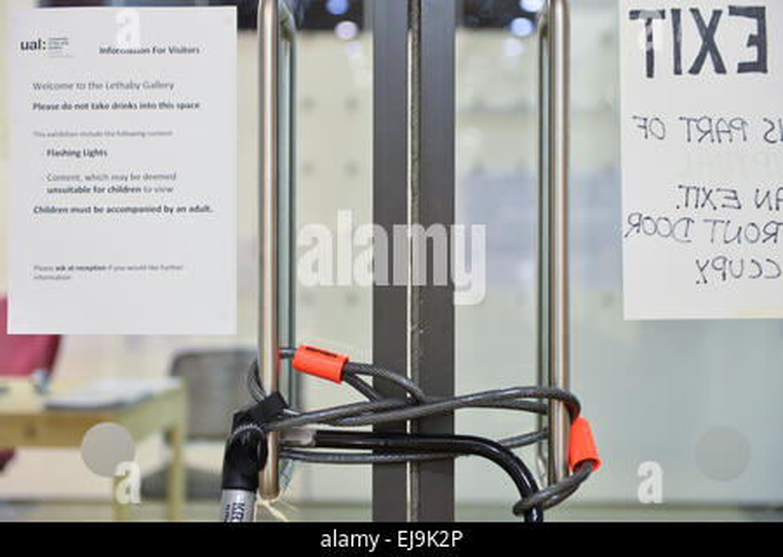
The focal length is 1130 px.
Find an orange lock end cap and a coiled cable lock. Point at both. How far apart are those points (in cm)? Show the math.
Orange lock end cap: at (321, 362), depth ~ 99.8 cm
Coiled cable lock: at (388, 444), depth ~ 101.0 cm
Gap across the image ~ 9.6 cm
Depth gap = 101.0 - 99.8 = 1.2 cm
Total distance = sqrt(gap across the image**2 + depth gap**2) = sqrt(9.6**2 + 1.2**2) = 9.7 cm
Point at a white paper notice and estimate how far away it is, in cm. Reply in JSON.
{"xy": [122, 171], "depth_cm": 104.9}
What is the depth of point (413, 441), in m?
1.010
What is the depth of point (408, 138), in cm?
104.5
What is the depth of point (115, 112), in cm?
105.0
